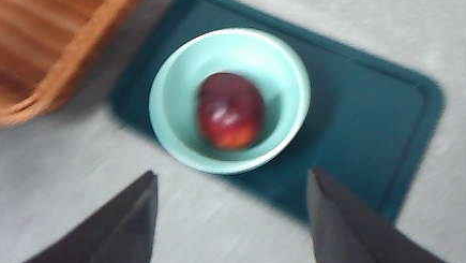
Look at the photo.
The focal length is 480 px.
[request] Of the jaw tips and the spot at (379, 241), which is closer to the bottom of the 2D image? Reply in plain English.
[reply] The spot at (379, 241) is closer to the bottom edge than the jaw tips.
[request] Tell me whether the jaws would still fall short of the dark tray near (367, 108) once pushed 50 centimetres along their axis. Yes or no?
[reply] no
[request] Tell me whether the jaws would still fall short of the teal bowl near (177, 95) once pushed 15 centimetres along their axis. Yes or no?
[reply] yes
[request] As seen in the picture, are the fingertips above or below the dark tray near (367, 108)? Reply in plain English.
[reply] In the picture, the fingertips are below the dark tray near (367, 108).
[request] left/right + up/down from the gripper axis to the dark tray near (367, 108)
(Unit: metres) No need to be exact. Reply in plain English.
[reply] The in-plane displacement from the gripper axis to the dark tray near (367, 108) amounts to 0.12 metres right and 0.11 metres down.
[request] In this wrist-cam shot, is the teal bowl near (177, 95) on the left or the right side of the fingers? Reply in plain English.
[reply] The teal bowl near (177, 95) is positioned to the gripper's left.
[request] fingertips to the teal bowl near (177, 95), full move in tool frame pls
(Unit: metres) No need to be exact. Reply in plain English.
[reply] In the end effector's frame, the offset from the fingertips to the teal bowl near (177, 95) is 0.04 metres left, 0.10 metres down and 0.27 metres forward.
